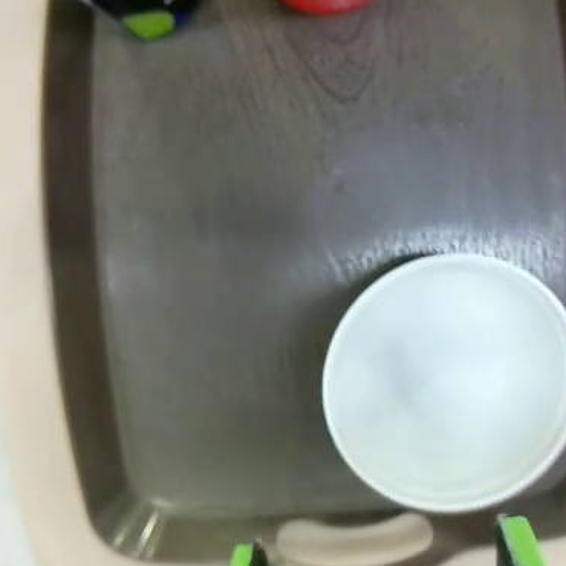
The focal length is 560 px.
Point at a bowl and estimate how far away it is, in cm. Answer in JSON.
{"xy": [453, 380], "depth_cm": 27.8}
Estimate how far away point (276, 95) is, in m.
0.255
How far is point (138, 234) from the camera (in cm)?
26.6
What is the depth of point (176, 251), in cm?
26.8
